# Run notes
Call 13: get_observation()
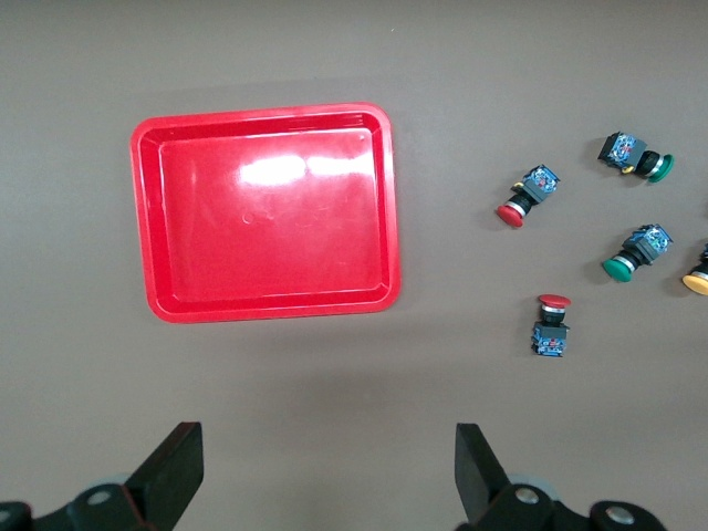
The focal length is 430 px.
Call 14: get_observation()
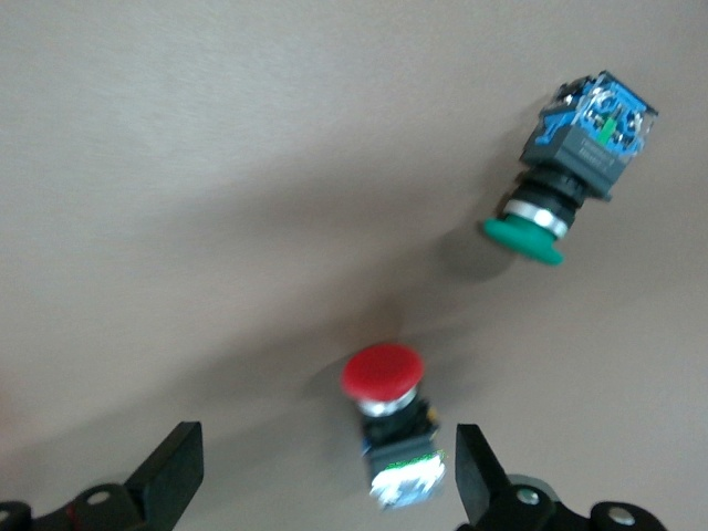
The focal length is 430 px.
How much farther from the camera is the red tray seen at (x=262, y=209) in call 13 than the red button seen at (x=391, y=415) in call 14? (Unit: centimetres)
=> 37.0 cm
